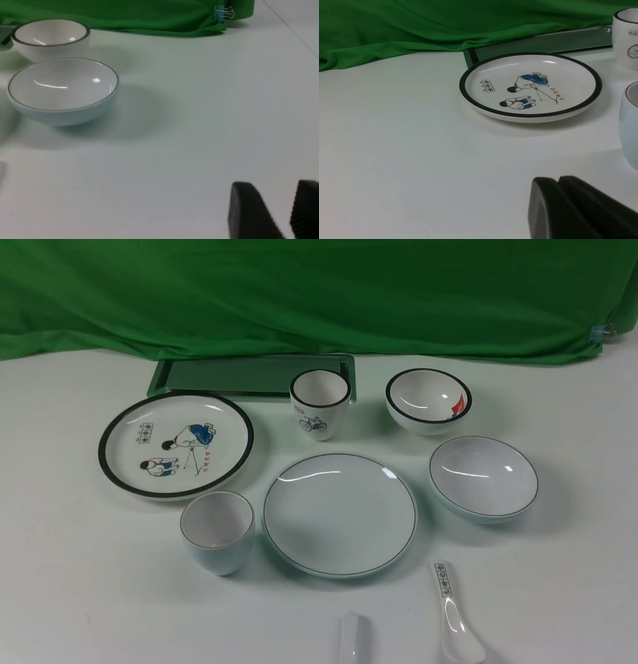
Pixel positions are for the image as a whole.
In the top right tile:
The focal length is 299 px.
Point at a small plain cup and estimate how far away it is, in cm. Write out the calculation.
Position in the image: (636, 126)
Edge pixels: (634, 82), (634, 168)
Size in the image = 168 - 82 = 86 px
Real size ≈ 8.6 cm
Distance = focal length * real size / size in the image = 299 * 8.6 / 86 = 29.9 cm
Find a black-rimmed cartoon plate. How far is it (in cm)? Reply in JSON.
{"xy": [530, 87], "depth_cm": 44.4}
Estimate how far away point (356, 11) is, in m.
0.619
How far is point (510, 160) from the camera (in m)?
0.338
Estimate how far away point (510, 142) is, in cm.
36.4
